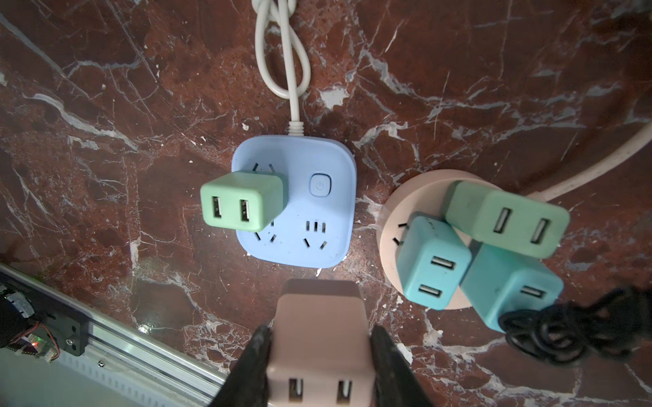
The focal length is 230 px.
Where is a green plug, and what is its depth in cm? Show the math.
Pixel: (508, 221)
Edge pixels: (498, 246), (512, 193)
Span in pixels = √((512 − 498)² + (246 − 193)²) = 55 px
Physical span ≈ 2.5 cm
Distance = focal length × physical span ÷ span in pixels = 230 × 2.5 ÷ 55 = 10.5 cm
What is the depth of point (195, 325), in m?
0.280
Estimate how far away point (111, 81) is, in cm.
20.6
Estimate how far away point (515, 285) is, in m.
0.122
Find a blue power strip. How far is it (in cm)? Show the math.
Pixel: (306, 238)
Edge pixels: (289, 264), (295, 136)
Span in pixels = √((295 − 289)² + (264 − 136)²) = 128 px
Physical span ≈ 9.8 cm
Distance = focal length × physical span ÷ span in pixels = 230 × 9.8 ÷ 128 = 17.6 cm
